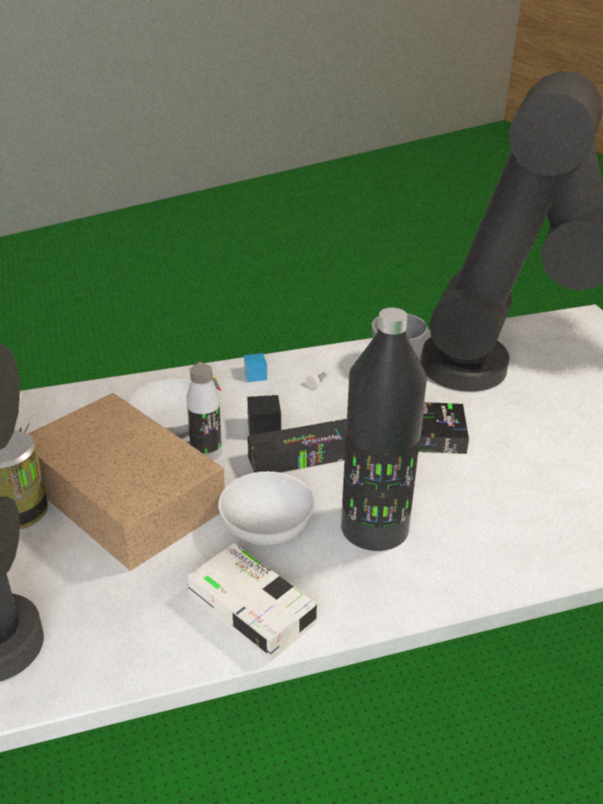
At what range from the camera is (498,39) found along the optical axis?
4340 mm

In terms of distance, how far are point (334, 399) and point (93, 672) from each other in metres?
0.580

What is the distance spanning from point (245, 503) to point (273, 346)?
1.600 meters

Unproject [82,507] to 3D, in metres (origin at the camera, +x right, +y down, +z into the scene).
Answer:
(-0.271, 0.130, 1.047)

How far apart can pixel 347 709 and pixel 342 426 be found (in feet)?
2.234

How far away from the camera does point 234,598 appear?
94.3 centimetres

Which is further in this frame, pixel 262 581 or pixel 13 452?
pixel 13 452

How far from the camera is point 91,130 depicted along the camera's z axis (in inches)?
130.89

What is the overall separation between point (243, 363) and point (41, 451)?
41.5cm

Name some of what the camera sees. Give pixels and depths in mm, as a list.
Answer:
- cube [255, 367]: 1345 mm

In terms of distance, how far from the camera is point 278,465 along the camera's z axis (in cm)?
116.7

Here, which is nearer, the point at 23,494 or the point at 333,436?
the point at 23,494

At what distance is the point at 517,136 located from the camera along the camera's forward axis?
1.112 meters

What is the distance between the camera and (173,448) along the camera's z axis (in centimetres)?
109.9

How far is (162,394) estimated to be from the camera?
1.300 metres

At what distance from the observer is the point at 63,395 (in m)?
1.322

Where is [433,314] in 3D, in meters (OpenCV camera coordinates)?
(0.203, -0.134, 1.299)

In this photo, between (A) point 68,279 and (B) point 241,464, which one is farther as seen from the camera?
(A) point 68,279
